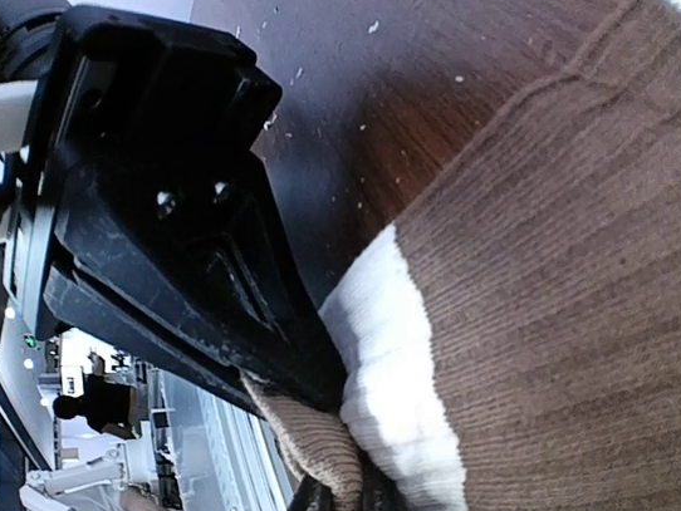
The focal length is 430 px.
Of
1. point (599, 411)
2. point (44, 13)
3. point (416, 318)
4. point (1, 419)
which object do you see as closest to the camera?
point (599, 411)

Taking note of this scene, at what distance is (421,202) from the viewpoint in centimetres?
8.8

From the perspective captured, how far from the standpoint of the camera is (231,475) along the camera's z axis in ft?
0.740

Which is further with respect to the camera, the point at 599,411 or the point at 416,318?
the point at 416,318

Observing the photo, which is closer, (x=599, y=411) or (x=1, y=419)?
(x=599, y=411)

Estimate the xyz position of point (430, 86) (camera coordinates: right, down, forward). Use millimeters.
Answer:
(19, -36, 84)

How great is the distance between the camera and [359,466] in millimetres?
85

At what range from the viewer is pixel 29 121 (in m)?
0.090

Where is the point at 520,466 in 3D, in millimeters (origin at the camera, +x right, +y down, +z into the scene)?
(31, 36, 62)

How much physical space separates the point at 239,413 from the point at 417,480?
16.0 cm

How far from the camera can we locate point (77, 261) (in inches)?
3.65

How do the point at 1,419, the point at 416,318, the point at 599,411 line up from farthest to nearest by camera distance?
1. the point at 1,419
2. the point at 416,318
3. the point at 599,411

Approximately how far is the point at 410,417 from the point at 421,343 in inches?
0.63

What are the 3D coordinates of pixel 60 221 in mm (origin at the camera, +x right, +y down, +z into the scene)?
(-66, -8, 87)

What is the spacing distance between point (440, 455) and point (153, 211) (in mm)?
81

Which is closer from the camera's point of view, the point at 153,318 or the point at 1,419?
the point at 153,318

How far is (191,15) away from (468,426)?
0.588m

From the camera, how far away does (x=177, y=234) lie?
0.352 ft

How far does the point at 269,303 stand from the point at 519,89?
0.080m

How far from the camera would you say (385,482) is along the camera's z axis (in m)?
0.081

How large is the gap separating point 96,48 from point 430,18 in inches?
3.01

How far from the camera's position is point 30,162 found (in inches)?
3.64

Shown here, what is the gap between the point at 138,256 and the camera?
8.5 centimetres
